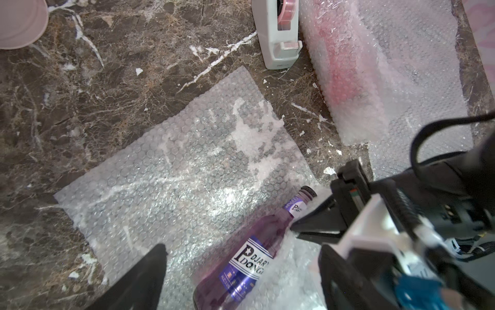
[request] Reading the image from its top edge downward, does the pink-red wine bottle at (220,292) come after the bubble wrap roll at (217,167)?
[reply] yes
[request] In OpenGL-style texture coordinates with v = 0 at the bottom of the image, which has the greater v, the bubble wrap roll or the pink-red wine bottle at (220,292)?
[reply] the bubble wrap roll
